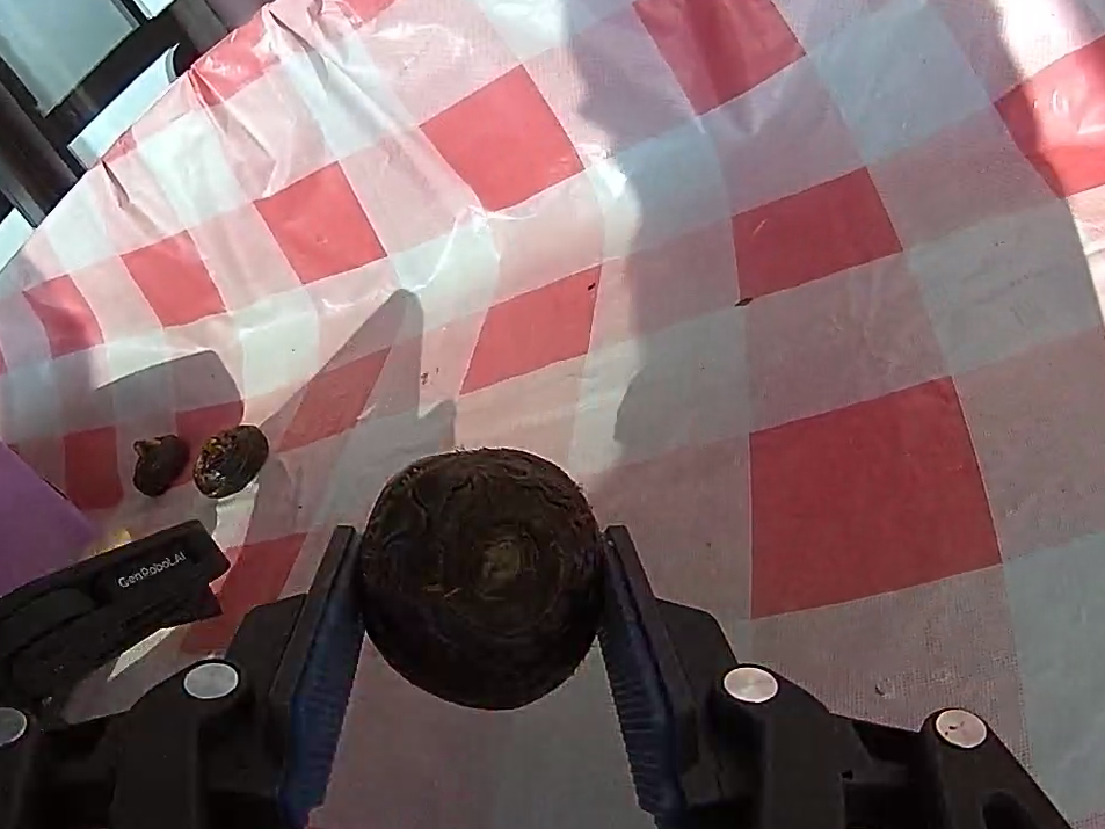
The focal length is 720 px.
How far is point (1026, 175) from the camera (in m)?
0.174
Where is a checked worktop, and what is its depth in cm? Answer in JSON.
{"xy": [859, 297], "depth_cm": 18.8}
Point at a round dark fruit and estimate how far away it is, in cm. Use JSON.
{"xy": [479, 574], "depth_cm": 10.2}
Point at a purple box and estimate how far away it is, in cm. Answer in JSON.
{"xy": [17, 501], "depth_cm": 30.0}
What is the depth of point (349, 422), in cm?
31.4
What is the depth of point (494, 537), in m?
0.105
